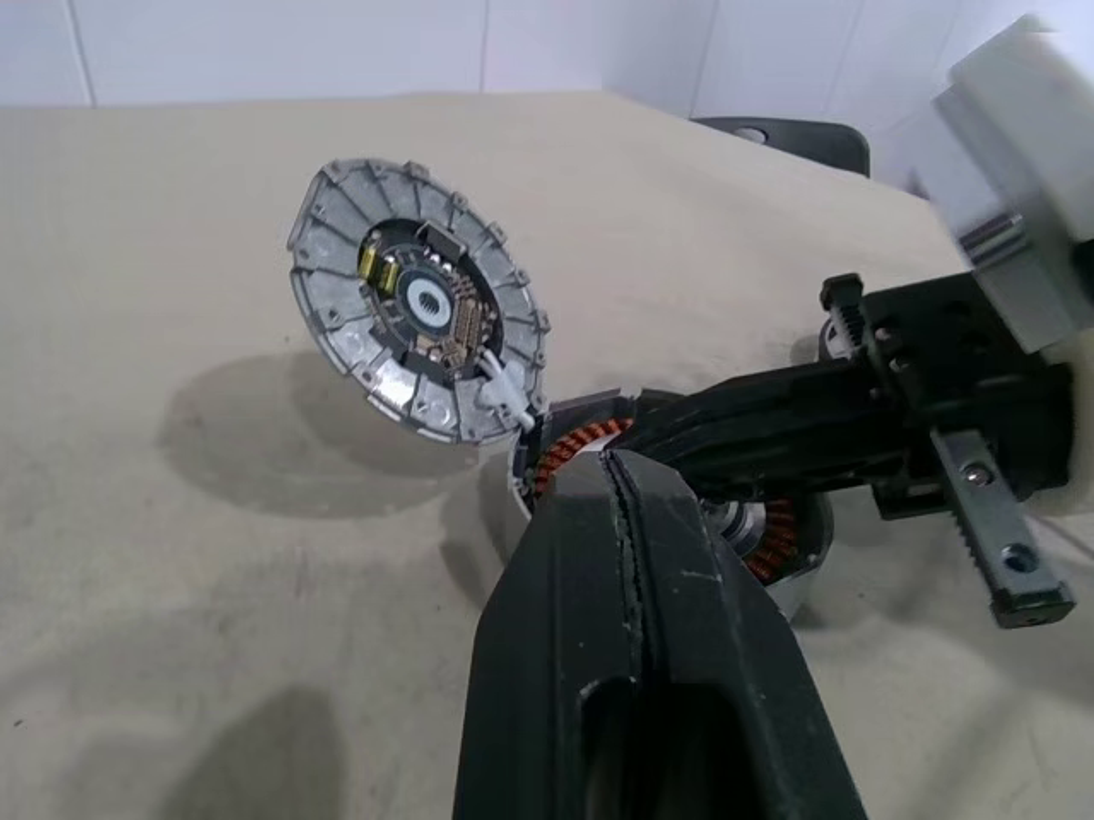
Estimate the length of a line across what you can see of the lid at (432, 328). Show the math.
Actual size: about 8.9 cm
Endpoints: (342, 160), (492, 440)
Size in pixels = sqrt((492 - 342)^2 + (440 - 160)^2) = 318 px
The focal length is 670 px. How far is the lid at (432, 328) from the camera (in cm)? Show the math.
Depth = focal length * actual size / size in pixels = 670 * 8.9 / 318 = 18.8 cm
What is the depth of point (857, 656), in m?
0.179
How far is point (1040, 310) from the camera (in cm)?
11.4
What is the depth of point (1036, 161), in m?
0.104
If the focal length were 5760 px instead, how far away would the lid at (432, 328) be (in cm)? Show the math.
Depth = focal length * actual size / size in pixels = 5760 * 8.9 / 318 = 161.2 cm
